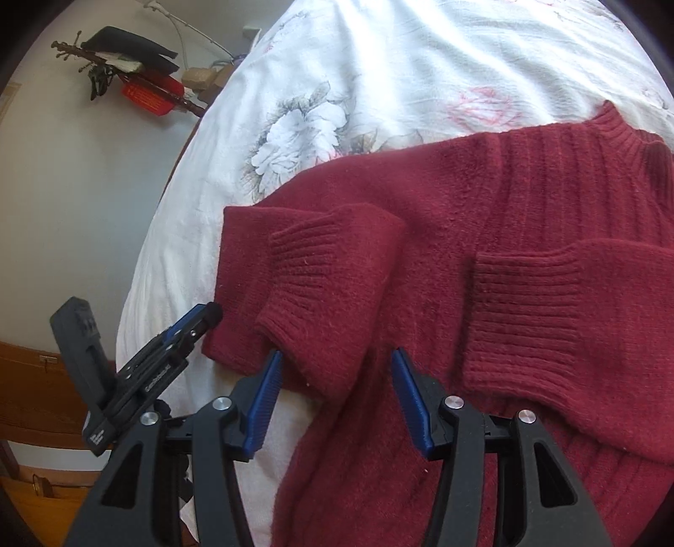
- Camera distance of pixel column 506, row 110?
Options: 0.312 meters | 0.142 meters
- 0.142 meters
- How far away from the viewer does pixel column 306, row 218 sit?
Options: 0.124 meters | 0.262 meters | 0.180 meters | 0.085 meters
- 0.180 meters
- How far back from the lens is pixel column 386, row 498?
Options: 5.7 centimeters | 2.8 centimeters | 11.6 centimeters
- 11.6 centimeters
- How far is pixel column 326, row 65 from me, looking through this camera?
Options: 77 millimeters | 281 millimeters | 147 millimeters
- 281 millimeters
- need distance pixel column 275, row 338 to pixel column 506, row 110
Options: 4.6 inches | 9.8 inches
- 9.8 inches
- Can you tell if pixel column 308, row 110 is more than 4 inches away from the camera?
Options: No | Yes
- Yes
